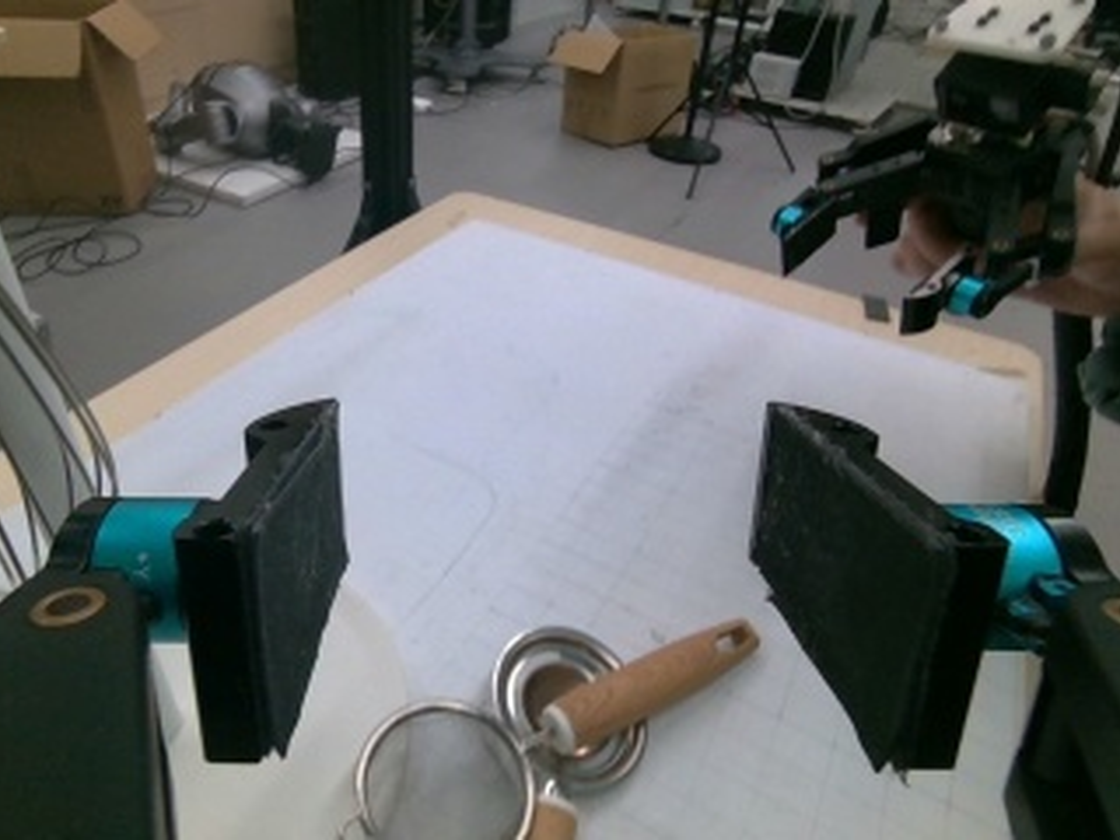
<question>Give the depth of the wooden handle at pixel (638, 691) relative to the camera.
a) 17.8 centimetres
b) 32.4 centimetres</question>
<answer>b</answer>
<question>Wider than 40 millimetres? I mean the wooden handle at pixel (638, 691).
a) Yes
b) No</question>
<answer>b</answer>
